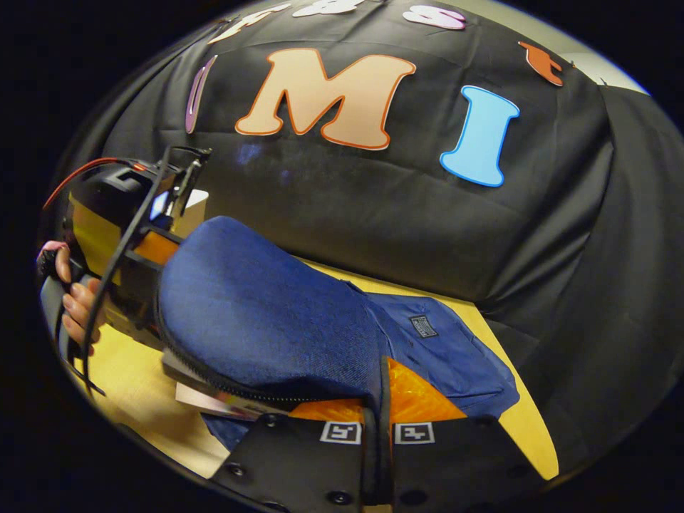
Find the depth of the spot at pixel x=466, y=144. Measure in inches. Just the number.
16.2

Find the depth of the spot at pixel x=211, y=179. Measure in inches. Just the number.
20.5

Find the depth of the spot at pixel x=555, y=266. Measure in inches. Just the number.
17.7

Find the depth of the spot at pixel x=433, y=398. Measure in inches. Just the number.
3.4

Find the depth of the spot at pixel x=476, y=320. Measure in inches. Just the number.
19.0

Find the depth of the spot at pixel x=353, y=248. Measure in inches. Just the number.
21.9

